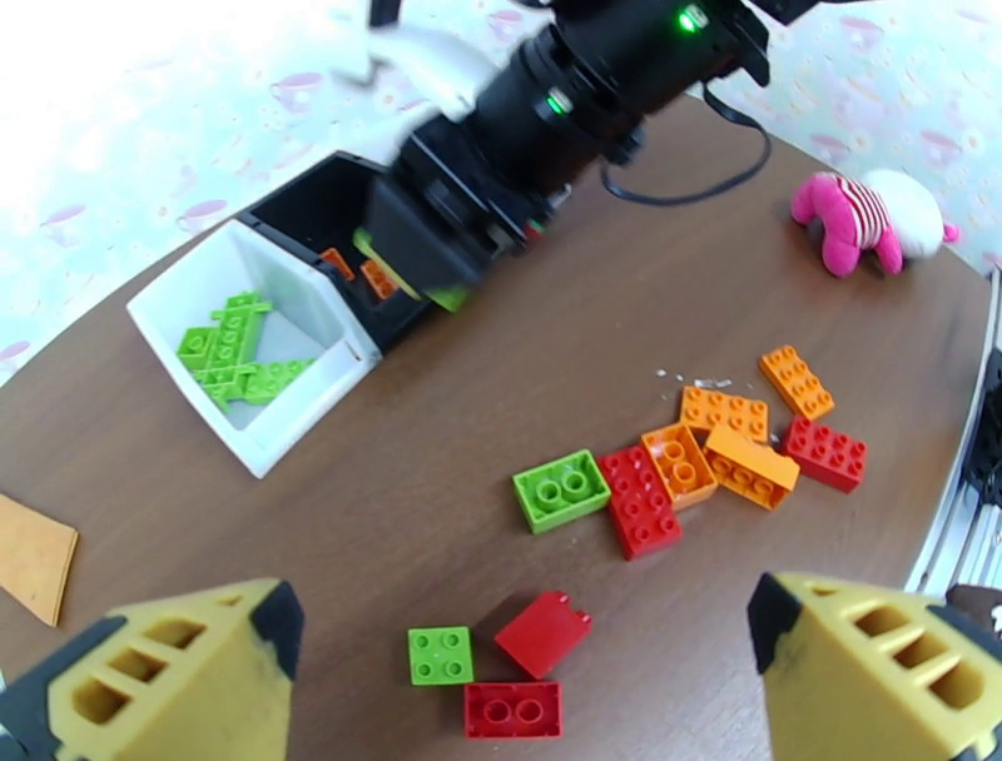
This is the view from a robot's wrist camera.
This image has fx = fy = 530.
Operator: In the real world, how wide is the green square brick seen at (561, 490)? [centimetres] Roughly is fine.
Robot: 5
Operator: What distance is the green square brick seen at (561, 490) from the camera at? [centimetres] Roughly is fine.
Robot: 30
